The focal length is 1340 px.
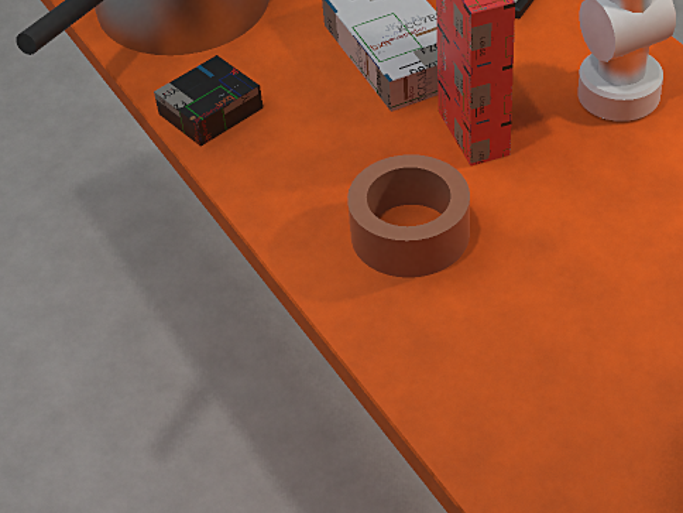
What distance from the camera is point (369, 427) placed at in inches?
79.91

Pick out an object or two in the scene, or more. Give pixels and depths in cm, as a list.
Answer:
- box (209, 99): 134.1 cm

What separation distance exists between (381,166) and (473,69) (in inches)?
4.75

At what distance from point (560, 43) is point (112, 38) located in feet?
1.593

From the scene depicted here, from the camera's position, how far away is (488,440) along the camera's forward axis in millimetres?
1074

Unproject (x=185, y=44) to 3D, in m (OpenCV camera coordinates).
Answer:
(-0.166, -0.225, 1.434)

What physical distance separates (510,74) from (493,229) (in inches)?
5.64

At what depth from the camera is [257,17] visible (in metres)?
1.472

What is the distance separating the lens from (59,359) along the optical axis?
2.165 metres

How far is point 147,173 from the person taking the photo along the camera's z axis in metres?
2.455

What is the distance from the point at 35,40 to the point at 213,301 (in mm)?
1021

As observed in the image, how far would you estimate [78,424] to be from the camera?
2073mm

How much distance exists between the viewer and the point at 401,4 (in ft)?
4.635

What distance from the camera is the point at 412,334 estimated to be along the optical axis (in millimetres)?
1156

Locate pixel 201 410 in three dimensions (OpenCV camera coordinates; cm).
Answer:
(-21.8, 23.8, 207.5)
